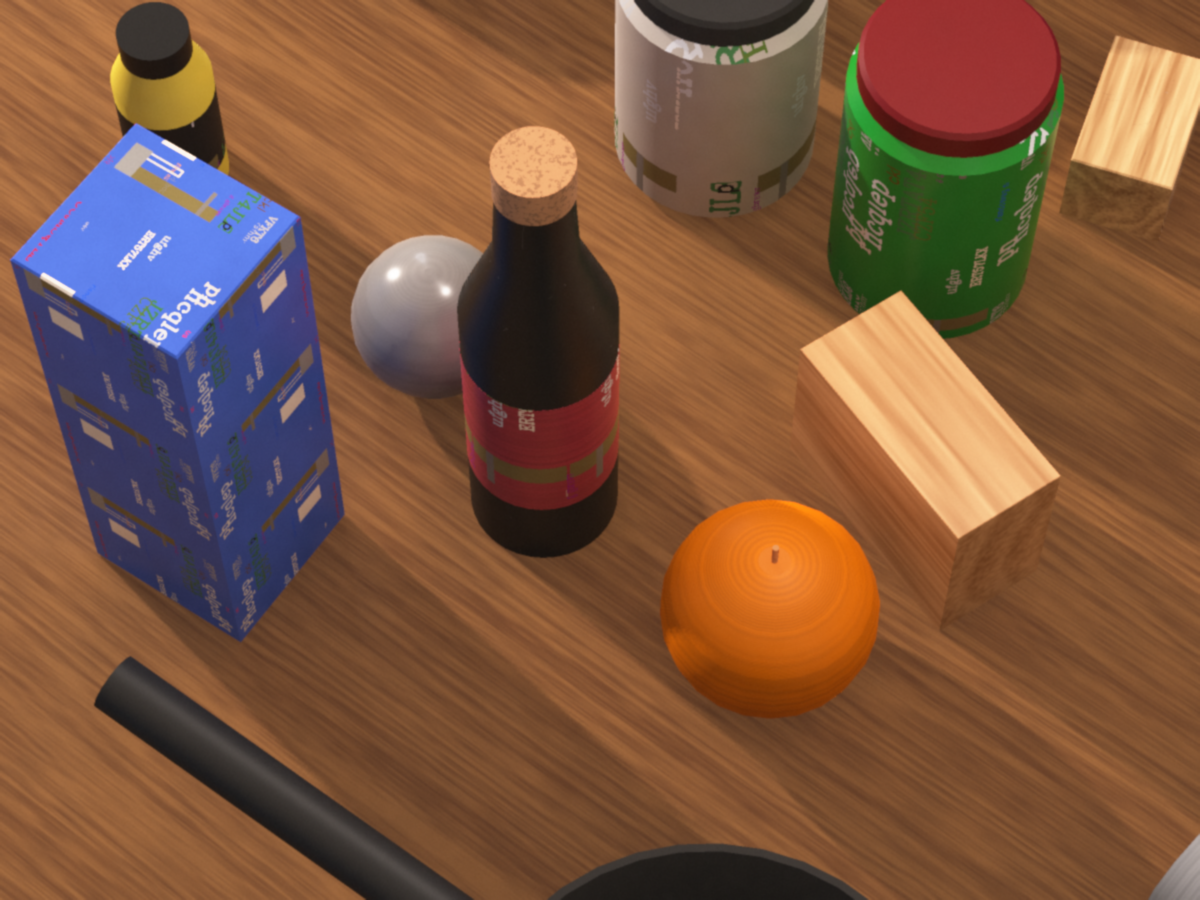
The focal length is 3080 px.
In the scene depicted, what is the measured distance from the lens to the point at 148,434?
43.54 inches

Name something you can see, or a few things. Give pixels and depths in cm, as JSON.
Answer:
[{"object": "jar", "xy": [944, 158], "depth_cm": 118.2}, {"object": "block", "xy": [921, 459], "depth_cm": 117.4}]

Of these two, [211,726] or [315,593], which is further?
[315,593]

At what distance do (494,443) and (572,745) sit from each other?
124 millimetres

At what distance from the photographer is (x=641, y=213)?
1.325 meters

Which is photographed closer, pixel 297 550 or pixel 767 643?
pixel 767 643

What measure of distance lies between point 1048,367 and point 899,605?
130mm

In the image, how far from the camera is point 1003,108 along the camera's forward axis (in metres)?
1.175

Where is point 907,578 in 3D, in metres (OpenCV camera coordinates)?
(0.122, 0.051, 1.224)

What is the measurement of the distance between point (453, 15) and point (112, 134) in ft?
0.529

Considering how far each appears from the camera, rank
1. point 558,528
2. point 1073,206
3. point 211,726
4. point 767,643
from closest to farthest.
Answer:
point 211,726 < point 767,643 < point 558,528 < point 1073,206

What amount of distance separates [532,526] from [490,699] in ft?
0.230

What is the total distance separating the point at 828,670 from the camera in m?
1.155

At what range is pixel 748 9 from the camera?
121.3cm

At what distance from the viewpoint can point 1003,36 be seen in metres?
1.192

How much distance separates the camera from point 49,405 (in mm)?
1276

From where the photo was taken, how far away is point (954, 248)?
122.7cm

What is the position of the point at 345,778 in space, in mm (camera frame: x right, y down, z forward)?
(-98, 127, 1191)
